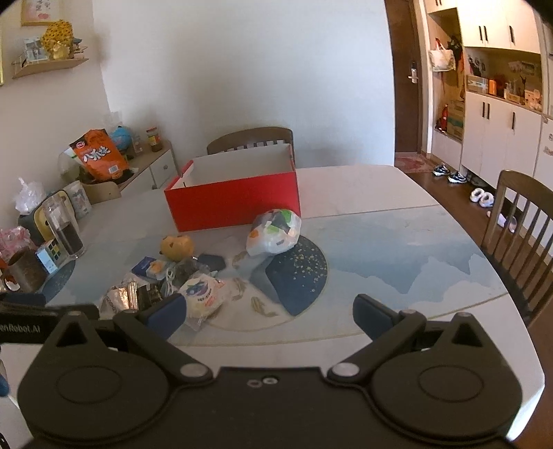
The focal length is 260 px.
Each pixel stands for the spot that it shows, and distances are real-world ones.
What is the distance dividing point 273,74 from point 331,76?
0.300 meters

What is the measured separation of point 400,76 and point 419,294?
3056 millimetres

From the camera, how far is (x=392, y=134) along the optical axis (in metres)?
1.279

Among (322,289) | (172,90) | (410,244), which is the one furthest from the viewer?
(172,90)

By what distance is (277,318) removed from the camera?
340 mm

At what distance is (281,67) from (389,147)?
757 millimetres

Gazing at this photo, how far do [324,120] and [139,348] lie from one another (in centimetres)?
140.1

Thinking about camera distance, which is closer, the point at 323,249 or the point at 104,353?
the point at 104,353

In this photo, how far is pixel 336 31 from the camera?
37.87 inches

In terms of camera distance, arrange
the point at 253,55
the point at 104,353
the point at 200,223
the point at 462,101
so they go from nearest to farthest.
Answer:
the point at 104,353 → the point at 200,223 → the point at 253,55 → the point at 462,101

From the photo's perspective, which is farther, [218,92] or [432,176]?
[432,176]

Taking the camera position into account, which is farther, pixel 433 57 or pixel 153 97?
pixel 433 57

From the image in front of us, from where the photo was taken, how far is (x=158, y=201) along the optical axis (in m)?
0.740

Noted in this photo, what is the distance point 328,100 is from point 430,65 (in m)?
2.090

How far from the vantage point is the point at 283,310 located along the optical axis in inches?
13.84

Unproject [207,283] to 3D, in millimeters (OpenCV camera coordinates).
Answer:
(-91, 66, 357)

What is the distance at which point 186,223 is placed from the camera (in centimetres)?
55.2

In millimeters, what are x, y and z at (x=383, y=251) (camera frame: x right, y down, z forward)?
(194, 26, 418)

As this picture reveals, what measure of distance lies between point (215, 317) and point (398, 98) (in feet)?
10.371

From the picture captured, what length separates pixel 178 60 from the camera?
1060mm

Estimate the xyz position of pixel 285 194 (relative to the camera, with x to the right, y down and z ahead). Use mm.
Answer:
(28, -84, 504)

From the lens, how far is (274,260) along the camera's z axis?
1.452 feet

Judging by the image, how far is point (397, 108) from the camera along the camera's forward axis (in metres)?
2.523
